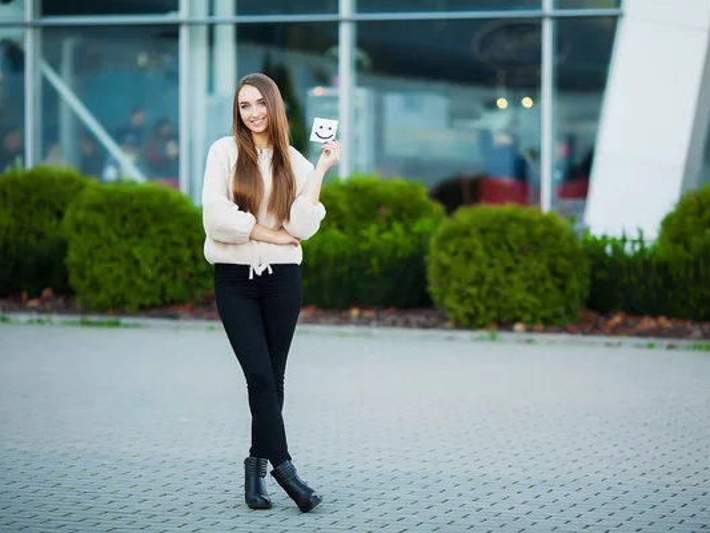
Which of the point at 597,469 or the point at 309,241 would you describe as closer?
the point at 597,469

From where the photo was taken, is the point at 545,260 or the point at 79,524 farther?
the point at 545,260

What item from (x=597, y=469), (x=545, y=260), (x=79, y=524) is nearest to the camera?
(x=79, y=524)

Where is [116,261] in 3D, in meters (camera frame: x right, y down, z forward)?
(-2.62, -0.05, 15.80)

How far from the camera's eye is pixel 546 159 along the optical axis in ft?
62.5

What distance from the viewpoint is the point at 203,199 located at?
21.6 ft

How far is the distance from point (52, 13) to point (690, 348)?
1123cm

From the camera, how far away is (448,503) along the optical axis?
668 cm

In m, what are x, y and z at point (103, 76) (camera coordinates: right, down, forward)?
(-3.62, -2.73, 20.70)

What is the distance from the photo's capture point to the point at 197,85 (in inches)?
806

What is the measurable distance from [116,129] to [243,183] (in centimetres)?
1446

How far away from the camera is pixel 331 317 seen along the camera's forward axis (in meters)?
15.7

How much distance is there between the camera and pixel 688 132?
17.6 metres

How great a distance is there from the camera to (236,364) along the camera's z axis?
484 inches

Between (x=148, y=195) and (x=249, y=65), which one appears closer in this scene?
(x=148, y=195)

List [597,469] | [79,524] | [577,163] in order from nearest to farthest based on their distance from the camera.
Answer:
[79,524], [597,469], [577,163]

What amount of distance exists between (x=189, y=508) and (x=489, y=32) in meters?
13.7

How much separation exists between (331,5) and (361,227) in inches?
181

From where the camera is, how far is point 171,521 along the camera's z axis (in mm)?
6211

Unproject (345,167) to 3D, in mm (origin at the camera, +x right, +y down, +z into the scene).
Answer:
(-130, -1379, 20000)

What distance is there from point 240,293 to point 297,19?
45.2ft

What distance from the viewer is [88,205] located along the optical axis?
15915mm

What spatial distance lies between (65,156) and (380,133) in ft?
15.3
